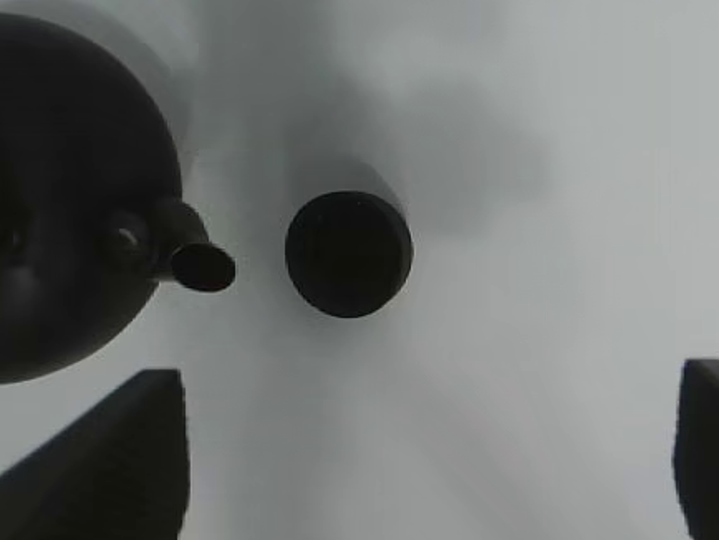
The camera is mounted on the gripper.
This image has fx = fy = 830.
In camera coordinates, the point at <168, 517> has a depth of 8 cm.
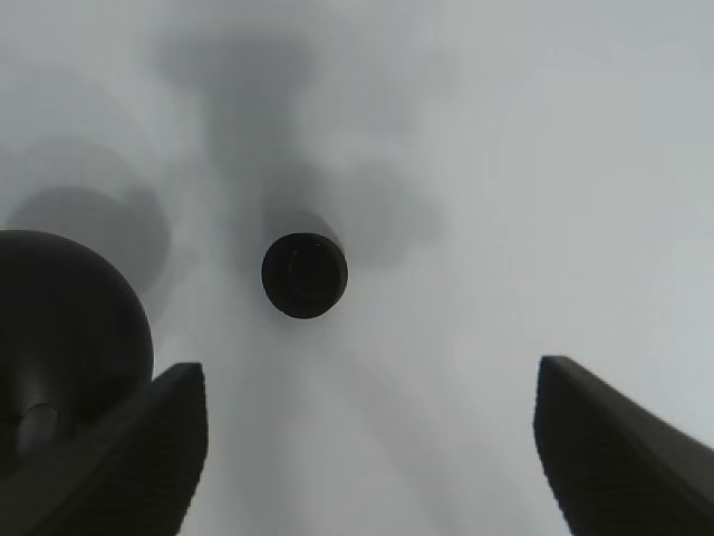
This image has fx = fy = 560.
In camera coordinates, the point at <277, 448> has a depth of 36 cm.
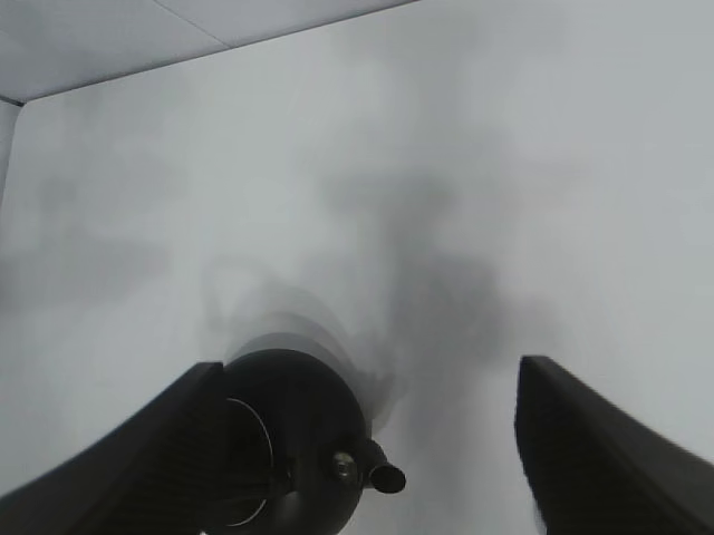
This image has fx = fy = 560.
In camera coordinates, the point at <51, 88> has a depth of 58 cm.
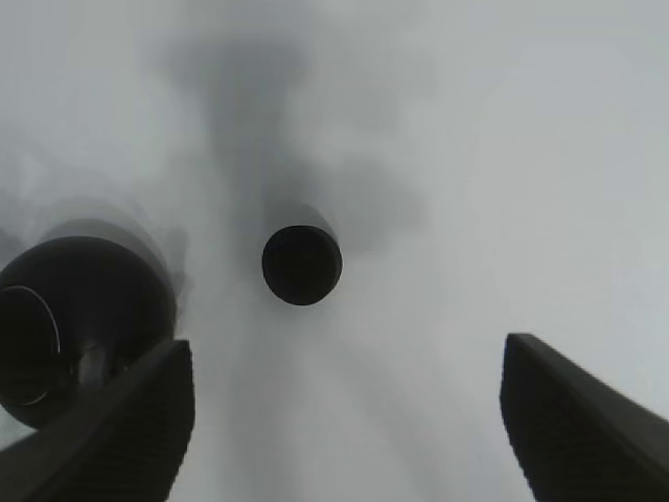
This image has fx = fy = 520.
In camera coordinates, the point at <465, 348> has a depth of 11 cm.
